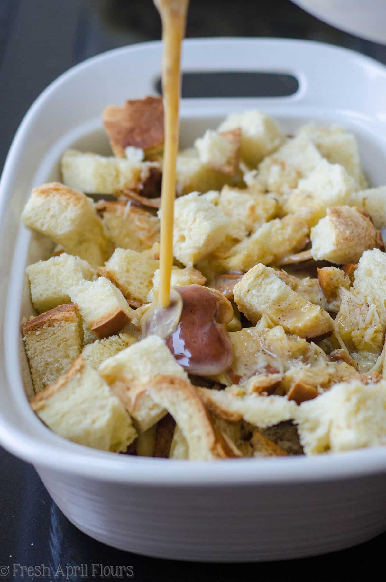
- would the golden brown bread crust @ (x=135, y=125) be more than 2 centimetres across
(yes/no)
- Yes.
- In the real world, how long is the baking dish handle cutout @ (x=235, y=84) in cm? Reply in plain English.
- I make the baking dish handle cutout @ (x=235, y=84) about 9.4 centimetres.
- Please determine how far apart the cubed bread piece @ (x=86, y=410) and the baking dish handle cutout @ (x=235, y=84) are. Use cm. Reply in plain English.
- 29.9 centimetres
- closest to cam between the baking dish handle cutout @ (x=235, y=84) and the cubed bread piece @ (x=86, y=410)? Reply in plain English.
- The cubed bread piece.
